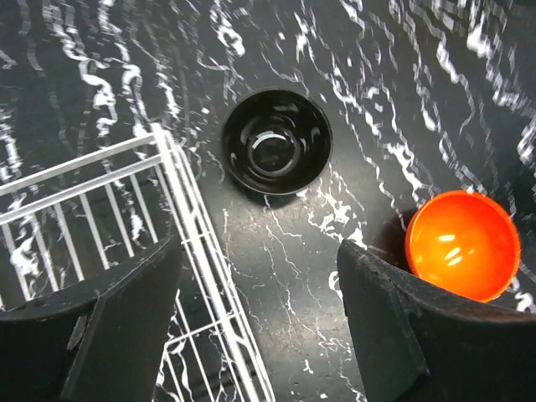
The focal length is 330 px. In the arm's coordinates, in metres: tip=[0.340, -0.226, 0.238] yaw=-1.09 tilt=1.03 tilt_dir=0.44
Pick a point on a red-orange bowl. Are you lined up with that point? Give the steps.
Red-orange bowl: at (462, 239)
Where the gripper would land if lowered straight down: (248, 251)
Offset right in the image: about 0.236 m
Offset up in the image: about 0.013 m
Image right, in the arm's axes = (cos(yaw), sin(yaw)) = (cos(-1.09), sin(-1.09)) = (0.462, -0.887)
Image up, in the arm's axes = (-sin(yaw), cos(yaw)) = (0.887, 0.462)
Move = offset right * image right + offset up * image up = 0.236 * (0.462, -0.887) + 0.013 * (0.887, 0.462) = (0.121, -0.203) m
Target = tip + move = (0.340, -0.226) + (0.121, -0.203) = (0.461, -0.429) m
Distance to move = sqrt(0.121^2 + (-0.203)^2) = 0.236 m
Lined up (within 0.02 m)? 0.236 >= 0.02, so no
